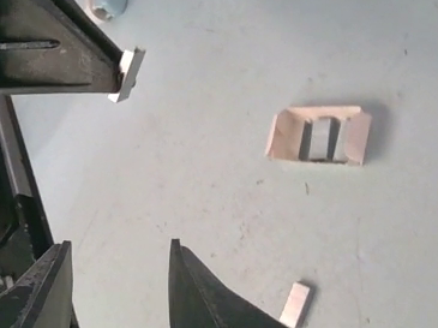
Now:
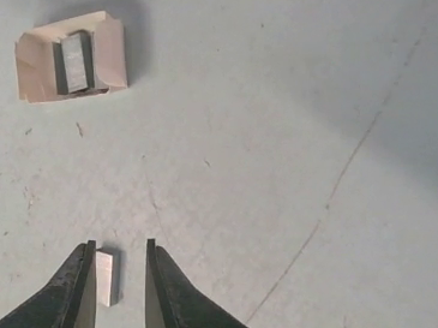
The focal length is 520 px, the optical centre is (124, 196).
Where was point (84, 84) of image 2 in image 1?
[324, 155]
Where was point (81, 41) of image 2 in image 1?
[330, 124]
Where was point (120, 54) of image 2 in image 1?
[364, 139]
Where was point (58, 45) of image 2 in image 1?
[308, 123]
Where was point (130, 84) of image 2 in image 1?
[364, 163]
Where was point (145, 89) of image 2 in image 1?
[375, 169]
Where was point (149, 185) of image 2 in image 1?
[357, 241]
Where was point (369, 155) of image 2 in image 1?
out of view
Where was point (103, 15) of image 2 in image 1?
[358, 109]
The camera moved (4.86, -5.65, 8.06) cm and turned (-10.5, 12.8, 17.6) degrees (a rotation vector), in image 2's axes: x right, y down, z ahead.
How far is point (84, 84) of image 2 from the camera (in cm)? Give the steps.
Match in image 1: (324, 155)
Lens distortion: small
Corrected for the turn = (324, 155) rotated by (10.5, -12.8, -17.6) degrees = (171, 22)
Parallax in x = 171 - 84 = 87 px
Pixels from centre = 171 - 124 = 47 px
Depth = (focal length · move right - pixels from centre · move ahead) / parallax = (520 · 4.86 - 47 · 8.06) / 87 = (2527.2 - 378.82) / 87 = 2148.38 / 87 = 24.7 cm
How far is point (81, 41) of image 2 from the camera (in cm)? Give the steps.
Match in image 1: (330, 124)
Lens distortion: small
Corrected for the turn = (330, 124) rotated by (10.5, -12.8, -17.6) degrees = (168, -11)
Parallax in x = 168 - 81 = 87 px
Pixels from centre = 168 - 124 = 44 px
Depth = (focal length · move right - pixels from centre · move ahead) / parallax = (520 · 4.86 - 44 · 8.06) / 87 = (2527.2 - 354.64) / 87 = 2172.56 / 87 = 25.0 cm
